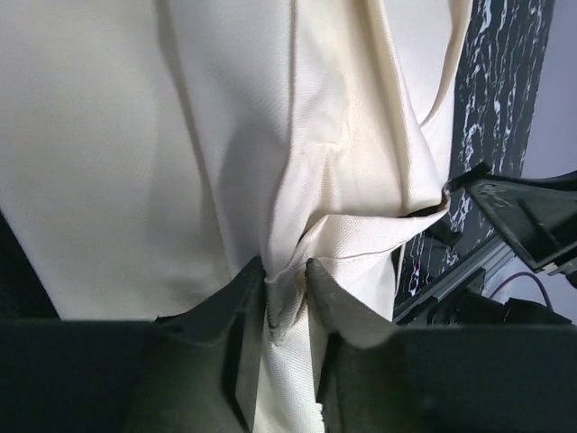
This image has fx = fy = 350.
Prompt: Next: depth of pixel (396, 143) minus depth of the student bag at (135, 135). Use inches.
Response: 1.2

Prompt: How much distance separates the camera from pixel (129, 271), in inches?
Response: 6.6

Prompt: Work out how much farther pixel (472, 29) lies from the camera than pixel (152, 19) does. Use inches.
Response: 10.3

Prompt: Please give distance of the student bag at (135, 135) from pixel (235, 401). Use inches.
Response: 4.9

Prompt: Say which is nearer to the lens: pixel (397, 110) or pixel (235, 401).
Response: pixel (235, 401)

